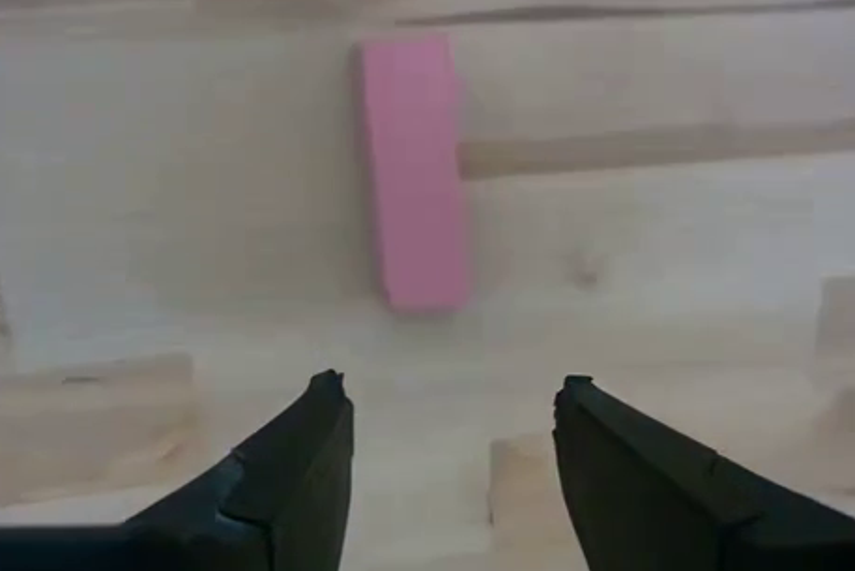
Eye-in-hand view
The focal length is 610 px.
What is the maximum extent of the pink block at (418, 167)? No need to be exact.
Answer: 0.08 m
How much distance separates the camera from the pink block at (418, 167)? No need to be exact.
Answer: 0.18 m
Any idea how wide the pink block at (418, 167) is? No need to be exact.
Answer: 0.03 m
